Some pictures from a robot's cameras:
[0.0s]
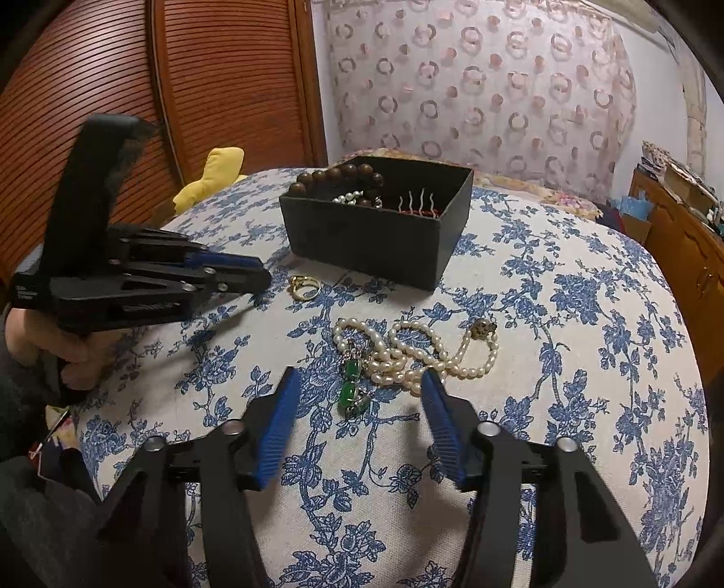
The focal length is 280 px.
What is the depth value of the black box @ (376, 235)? 0.181 m
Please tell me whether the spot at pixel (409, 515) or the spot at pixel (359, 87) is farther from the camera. the spot at pixel (359, 87)
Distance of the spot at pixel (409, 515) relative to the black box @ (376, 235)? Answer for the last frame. 0.162 m
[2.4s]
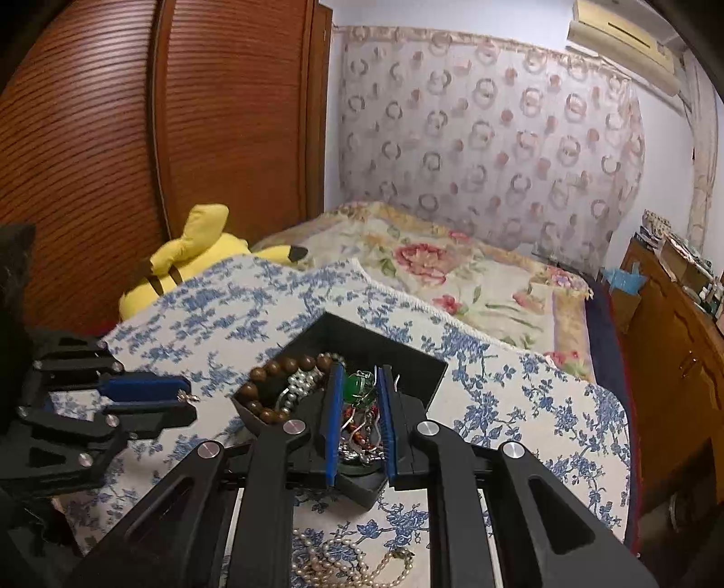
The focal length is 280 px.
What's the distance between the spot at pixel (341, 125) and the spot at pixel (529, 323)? 1.997 m
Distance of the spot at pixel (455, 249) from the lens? 1.178 m
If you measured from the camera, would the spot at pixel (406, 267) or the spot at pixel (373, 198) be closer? the spot at pixel (406, 267)
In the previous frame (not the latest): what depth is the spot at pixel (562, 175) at 1.441 m
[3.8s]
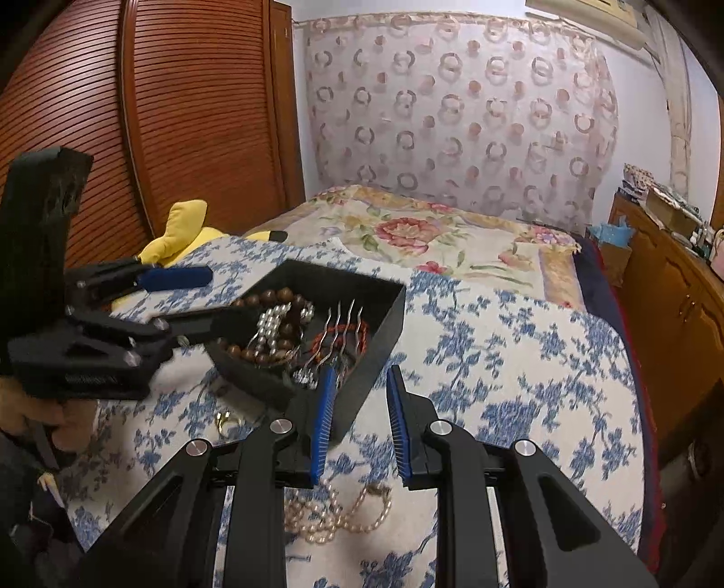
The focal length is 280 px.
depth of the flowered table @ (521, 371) 0.221 m
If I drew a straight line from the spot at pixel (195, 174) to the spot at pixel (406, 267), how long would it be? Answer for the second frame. 0.827 m
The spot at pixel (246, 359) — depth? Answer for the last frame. 0.216 m
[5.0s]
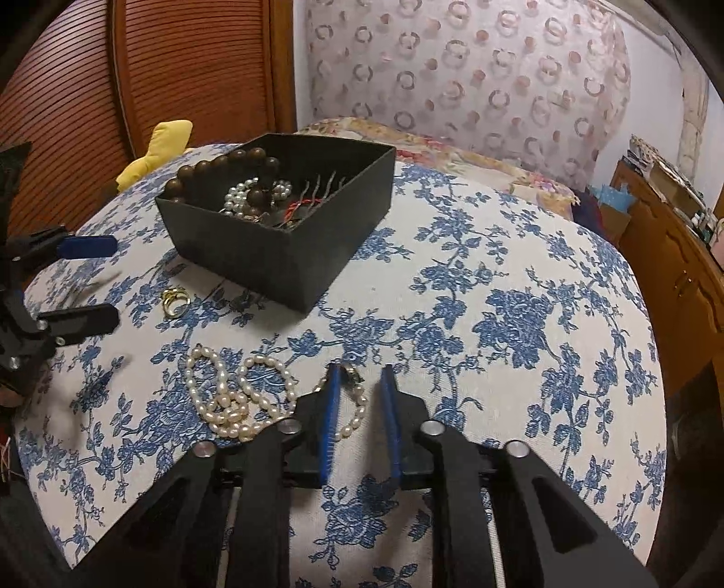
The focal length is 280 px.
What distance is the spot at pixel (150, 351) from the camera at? 0.133 m
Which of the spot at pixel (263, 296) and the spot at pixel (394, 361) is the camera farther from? the spot at pixel (263, 296)
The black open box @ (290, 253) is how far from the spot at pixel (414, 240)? 0.111 m
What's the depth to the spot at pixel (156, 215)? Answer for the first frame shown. 0.505 m
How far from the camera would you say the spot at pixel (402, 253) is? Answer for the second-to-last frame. 0.951 m
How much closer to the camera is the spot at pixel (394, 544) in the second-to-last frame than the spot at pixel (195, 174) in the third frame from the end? 0.611 m
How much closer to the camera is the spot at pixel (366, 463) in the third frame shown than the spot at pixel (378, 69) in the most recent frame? 1.269 m
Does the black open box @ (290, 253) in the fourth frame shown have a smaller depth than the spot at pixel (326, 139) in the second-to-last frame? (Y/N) Y
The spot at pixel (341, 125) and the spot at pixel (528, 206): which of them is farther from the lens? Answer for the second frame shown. the spot at pixel (341, 125)
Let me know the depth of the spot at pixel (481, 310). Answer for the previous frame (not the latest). 0.289 m
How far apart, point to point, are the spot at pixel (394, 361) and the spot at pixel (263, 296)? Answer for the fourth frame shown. 0.086 m
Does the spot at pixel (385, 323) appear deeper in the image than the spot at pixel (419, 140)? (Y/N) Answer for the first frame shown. N
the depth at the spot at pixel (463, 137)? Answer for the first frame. 1.659 m
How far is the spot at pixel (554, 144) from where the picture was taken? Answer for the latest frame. 1.302 m
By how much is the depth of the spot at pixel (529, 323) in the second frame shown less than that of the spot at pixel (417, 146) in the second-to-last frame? 0.946 m
